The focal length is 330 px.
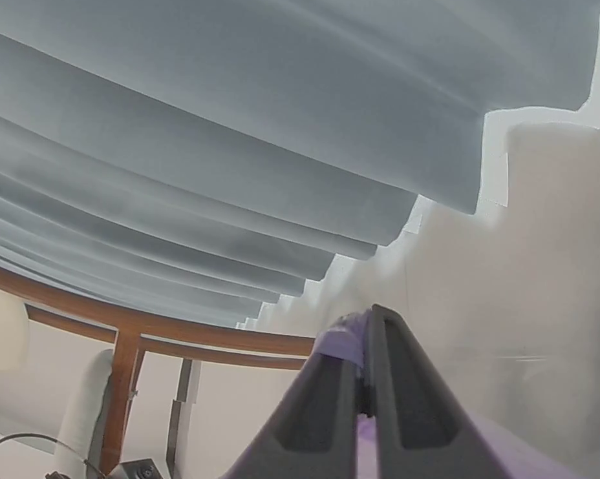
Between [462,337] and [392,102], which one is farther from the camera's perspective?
[462,337]

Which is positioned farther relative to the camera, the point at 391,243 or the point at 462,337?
the point at 391,243

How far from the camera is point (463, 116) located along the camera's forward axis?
0.351m

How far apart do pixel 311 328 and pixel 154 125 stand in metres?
0.616

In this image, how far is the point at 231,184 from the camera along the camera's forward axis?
44.8 cm

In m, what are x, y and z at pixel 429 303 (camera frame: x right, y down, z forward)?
(0.182, 0.099, 0.466)

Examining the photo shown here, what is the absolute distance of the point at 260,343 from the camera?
17.82 inches

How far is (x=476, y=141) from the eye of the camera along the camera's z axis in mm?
361

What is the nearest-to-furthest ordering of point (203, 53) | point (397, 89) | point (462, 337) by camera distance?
point (203, 53) < point (397, 89) < point (462, 337)

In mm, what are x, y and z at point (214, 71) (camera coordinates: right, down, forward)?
(-82, -145, 277)

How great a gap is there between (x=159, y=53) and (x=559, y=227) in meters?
0.428

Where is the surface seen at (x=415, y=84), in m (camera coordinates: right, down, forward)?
(0.127, -0.170, 0.329)

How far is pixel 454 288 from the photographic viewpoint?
42.4 centimetres

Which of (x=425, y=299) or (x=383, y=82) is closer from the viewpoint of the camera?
(x=383, y=82)

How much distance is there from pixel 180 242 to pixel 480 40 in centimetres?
60.5

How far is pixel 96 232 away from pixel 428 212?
66.0cm

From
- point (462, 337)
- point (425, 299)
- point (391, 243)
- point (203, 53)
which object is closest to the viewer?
point (203, 53)

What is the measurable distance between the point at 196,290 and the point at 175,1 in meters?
0.912

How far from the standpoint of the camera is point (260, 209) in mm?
478

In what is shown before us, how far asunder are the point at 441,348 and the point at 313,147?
1.039ft

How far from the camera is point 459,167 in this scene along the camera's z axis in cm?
35.8

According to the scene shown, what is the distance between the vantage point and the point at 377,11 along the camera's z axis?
0.245 metres

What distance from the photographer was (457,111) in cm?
34.8
